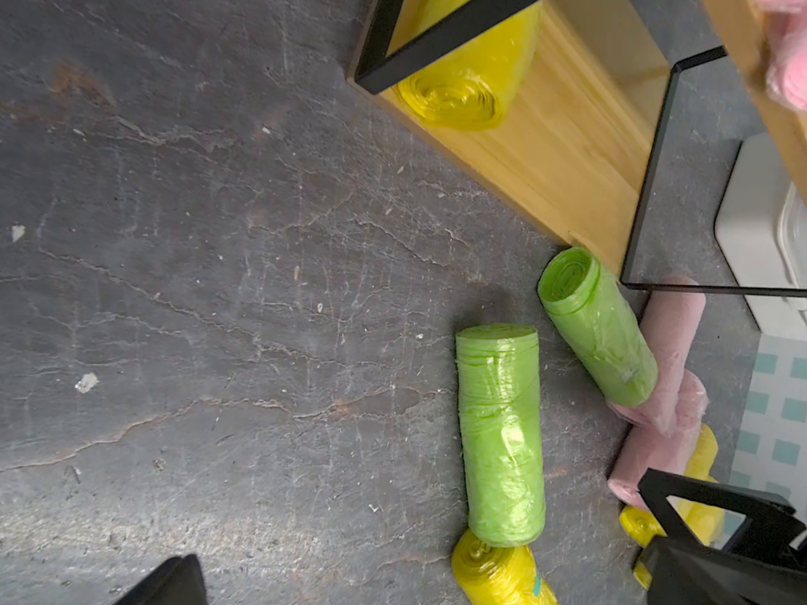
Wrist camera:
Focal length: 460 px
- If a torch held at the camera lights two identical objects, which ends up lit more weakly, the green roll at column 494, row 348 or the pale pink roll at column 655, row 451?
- The pale pink roll
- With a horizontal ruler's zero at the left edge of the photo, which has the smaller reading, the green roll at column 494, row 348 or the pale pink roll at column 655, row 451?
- The green roll
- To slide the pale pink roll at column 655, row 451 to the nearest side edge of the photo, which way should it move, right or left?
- Right
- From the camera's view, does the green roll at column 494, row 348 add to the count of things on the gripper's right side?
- Yes
